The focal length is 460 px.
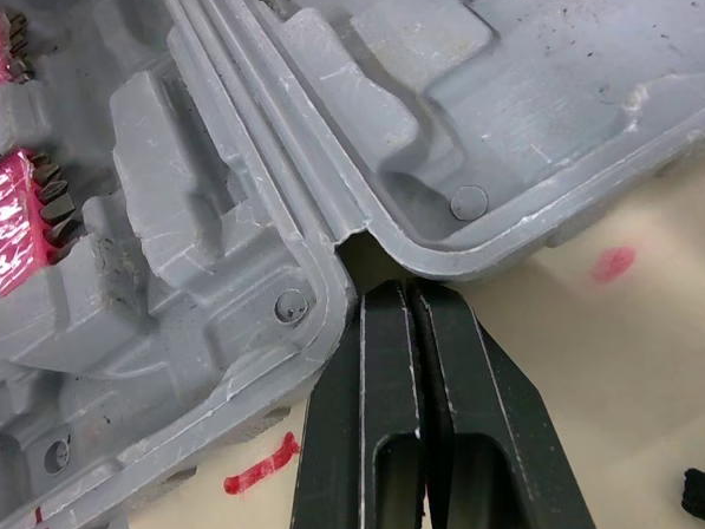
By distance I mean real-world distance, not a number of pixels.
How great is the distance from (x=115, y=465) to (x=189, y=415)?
0.02 meters

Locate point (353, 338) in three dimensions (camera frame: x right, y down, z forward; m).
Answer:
(0.000, 0.012, 0.079)

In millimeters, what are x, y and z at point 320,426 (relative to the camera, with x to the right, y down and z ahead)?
(-4, 21, 61)

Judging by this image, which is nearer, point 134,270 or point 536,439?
point 536,439

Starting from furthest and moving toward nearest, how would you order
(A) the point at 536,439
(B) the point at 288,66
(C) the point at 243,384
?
1. (B) the point at 288,66
2. (C) the point at 243,384
3. (A) the point at 536,439

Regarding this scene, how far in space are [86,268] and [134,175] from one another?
0.086 feet

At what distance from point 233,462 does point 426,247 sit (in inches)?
2.59

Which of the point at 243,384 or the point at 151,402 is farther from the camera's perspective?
the point at 151,402

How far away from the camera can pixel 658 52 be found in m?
0.10

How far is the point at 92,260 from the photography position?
0.11 meters

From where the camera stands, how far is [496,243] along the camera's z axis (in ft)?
0.26

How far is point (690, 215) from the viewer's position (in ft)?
0.28

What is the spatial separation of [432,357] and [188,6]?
0.401ft

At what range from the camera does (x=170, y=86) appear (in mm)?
135

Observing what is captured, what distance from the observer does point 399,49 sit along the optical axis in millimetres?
113

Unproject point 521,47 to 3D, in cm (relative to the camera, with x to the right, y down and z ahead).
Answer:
(4.0, -5.1, 10.7)

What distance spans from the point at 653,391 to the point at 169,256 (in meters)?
0.10

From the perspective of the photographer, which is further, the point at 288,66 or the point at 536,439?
the point at 288,66

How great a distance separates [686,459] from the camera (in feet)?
0.25

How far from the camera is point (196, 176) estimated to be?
0.11 m

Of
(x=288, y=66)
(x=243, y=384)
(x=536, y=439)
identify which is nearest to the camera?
(x=536, y=439)

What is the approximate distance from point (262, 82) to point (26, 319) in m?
0.08

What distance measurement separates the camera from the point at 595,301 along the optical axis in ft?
0.29
